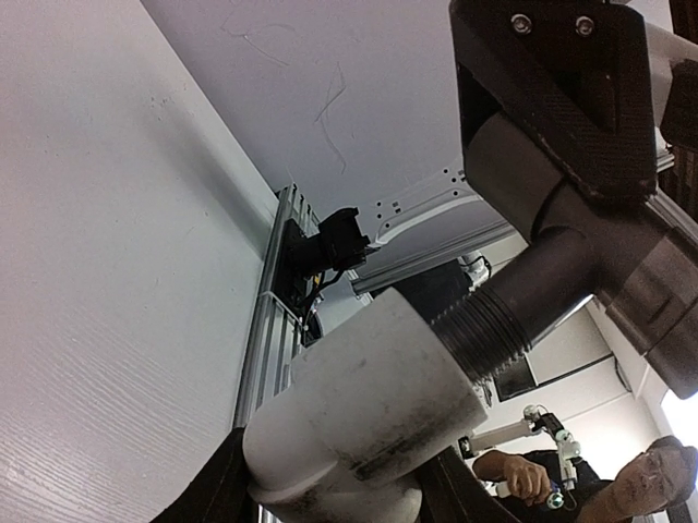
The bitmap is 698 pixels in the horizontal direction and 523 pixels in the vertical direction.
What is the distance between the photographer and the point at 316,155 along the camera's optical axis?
0.700m

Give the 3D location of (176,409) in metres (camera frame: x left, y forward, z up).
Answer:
(0.152, 0.301, -0.143)

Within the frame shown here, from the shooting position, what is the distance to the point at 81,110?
1.004 ft

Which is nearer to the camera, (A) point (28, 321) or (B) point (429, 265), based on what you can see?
(A) point (28, 321)

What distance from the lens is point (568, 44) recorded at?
8.7 centimetres

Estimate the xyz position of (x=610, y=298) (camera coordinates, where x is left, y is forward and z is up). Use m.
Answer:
(-0.059, 0.066, -0.009)

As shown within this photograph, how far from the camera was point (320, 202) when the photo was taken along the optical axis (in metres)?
0.770

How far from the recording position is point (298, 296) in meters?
0.580

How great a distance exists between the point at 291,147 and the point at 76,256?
1.603 feet

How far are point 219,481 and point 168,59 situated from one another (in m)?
0.622

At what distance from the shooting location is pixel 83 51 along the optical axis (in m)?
0.322

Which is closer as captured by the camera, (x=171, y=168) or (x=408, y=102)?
(x=171, y=168)

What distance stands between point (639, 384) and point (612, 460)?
3.170 feet

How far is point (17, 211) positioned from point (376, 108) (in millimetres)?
584

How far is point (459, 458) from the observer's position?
2.87 inches

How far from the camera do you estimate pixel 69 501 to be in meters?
0.167

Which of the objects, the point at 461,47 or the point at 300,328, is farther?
the point at 300,328

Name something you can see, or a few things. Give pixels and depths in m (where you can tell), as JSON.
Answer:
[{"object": "fitting", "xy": [371, 404], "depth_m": 0.066}, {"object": "person", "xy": [644, 479]}]
